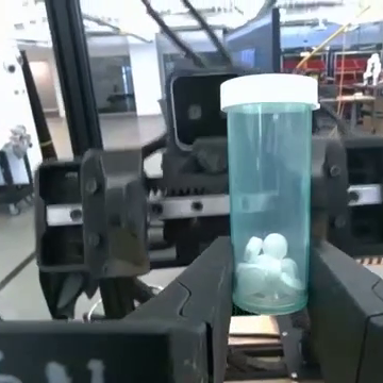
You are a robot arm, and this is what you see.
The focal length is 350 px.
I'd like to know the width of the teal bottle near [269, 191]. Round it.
approx. 0.02m
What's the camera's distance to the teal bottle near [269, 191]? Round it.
approx. 0.09m
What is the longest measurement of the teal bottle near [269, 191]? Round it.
approx. 0.07m
